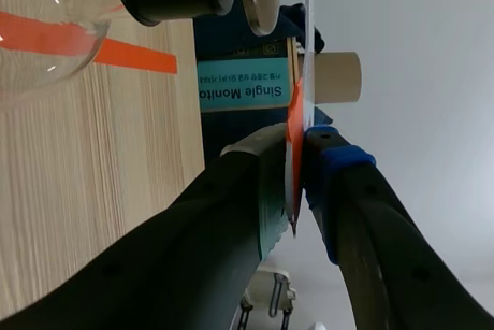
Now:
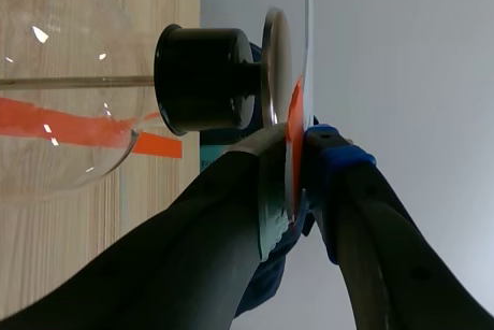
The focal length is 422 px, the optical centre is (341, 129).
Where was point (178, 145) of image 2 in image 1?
[171, 58]
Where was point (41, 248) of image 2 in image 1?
[28, 163]
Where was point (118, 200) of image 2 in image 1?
[109, 114]
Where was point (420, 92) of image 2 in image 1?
[427, 1]
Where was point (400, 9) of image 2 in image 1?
out of view
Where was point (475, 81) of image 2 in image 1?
out of view
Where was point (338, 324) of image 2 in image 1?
hidden
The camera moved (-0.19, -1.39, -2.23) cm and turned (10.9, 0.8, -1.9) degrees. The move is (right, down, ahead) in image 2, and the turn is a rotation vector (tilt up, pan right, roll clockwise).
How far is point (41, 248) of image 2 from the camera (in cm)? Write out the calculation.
Match in image 1: (28, 163)
Lens distortion: too large to triangulate
Depth by eye ≈ 24.1 cm
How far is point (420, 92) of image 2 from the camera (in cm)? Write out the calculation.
Match in image 1: (427, 1)
Lens distortion: small
With the camera's turn undone = (427, 1) rotated by (-10.9, -0.8, 1.9) degrees = (421, 88)
Disparity in y = 88 - 92 = -4 px, too small to triangulate
Depth by eye ≈ 116.6 cm
